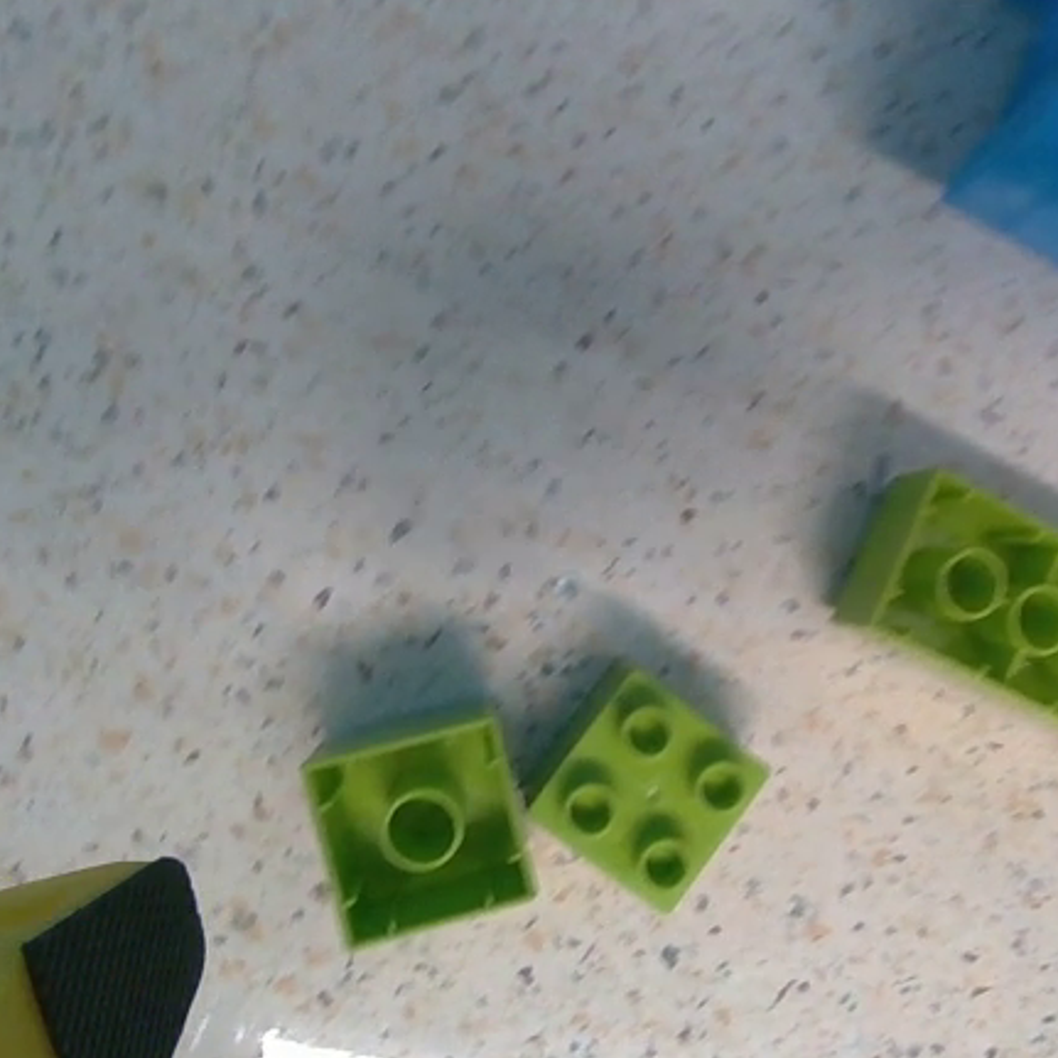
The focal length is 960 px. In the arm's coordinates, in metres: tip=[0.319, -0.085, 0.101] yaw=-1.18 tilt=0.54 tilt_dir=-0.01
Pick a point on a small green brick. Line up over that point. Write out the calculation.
Small green brick: at (649, 786)
Where the gripper would land: (563, 777)
Gap right in the image ~ 0.014 m
Gap up in the image ~ -0.002 m
Image right, in the arm's axes = (cos(yaw), sin(yaw)) = (cos(-1.18), sin(-1.18)) = (0.381, -0.925)
Image up, in the arm's axes = (-sin(yaw), cos(yaw)) = (0.925, 0.381)
Move = gap right * image right + gap up * image up = 0.014 * (0.381, -0.925) + (-0.002) * (0.925, 0.381) = (0.003, -0.014) m
New position = tip + move = (0.319, -0.085) + (0.003, -0.014) = (0.322, -0.099) m
Length of the move = sqrt(0.003**2 + (-0.014)**2) = 0.014 m
Lined up to begin with (within 0.02 m)? 0.014 < 0.02, so yes
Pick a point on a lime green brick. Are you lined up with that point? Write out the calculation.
Lime green brick: at (961, 578)
Where the gripper would land: (563, 777)
Gap right in the image ~ 0.075 m
Gap up in the image ~ 0.034 m
Image right, in the arm's axes = (cos(yaw), sin(yaw)) = (cos(-1.18), sin(-1.18)) = (0.381, -0.925)
Image up, in the arm's axes = (-sin(yaw), cos(yaw)) = (0.925, 0.381)
Move = gap right * image right + gap up * image up = 0.075 * (0.381, -0.925) + 0.034 * (0.925, 0.381) = (0.060, -0.056) m
New position = tip + move = (0.319, -0.085) + (0.060, -0.056) = (0.379, -0.141) m
Length of the move = sqrt(0.060**2 + (-0.056)**2) = 0.082 m
Lined up (within 0.02 m)? 0.082 >= 0.02, so no
